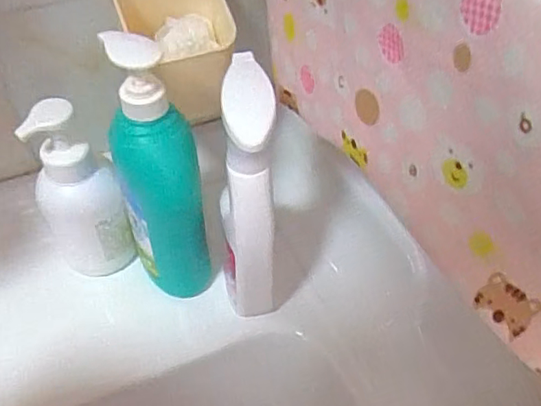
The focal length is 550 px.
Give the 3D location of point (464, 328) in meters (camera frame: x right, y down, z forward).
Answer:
(0.183, 0.118, 0.518)

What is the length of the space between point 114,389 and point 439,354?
0.31 metres

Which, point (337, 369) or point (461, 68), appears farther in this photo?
point (337, 369)

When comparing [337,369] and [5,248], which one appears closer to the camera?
[337,369]

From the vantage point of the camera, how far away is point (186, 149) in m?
0.45

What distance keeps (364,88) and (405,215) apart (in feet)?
0.27

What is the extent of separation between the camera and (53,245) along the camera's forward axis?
2.014 ft

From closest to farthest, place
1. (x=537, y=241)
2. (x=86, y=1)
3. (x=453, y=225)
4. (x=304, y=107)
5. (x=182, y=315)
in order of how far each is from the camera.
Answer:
(x=537, y=241) < (x=453, y=225) < (x=304, y=107) < (x=86, y=1) < (x=182, y=315)

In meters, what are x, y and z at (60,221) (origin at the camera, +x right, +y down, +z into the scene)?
(-0.207, 0.019, 0.542)

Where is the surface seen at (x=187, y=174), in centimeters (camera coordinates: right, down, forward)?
(-7.2, -2.5, 47.8)

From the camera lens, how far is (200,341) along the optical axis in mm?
557

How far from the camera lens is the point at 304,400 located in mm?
541

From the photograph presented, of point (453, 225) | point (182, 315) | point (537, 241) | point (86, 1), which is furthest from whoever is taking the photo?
point (182, 315)

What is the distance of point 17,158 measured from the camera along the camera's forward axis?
2.033ft

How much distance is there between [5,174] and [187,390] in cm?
32.1

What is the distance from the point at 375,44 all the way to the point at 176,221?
0.918 ft

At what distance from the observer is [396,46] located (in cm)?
29.7

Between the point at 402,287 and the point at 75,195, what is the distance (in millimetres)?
321

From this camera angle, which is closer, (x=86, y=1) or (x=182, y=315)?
(x=86, y=1)

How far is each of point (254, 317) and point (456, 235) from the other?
318 millimetres

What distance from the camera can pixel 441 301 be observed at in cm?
52.1

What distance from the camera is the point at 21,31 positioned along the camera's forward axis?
52.7cm

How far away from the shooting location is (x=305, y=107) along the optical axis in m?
0.42
